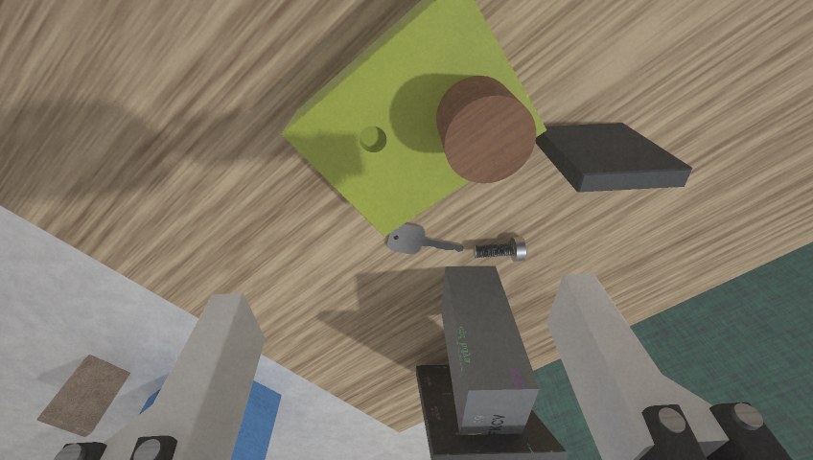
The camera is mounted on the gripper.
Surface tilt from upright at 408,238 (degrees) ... 90
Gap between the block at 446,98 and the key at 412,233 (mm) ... 18
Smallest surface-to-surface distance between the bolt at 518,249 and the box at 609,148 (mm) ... 72
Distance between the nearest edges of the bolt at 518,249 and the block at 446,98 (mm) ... 68
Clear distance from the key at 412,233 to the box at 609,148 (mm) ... 92
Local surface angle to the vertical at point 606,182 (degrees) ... 90
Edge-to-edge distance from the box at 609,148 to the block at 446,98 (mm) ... 17
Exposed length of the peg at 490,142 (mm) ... 36
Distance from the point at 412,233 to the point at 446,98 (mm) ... 121
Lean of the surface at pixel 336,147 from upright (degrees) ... 90
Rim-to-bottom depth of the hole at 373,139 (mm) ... 7
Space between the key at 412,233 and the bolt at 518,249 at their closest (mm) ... 7
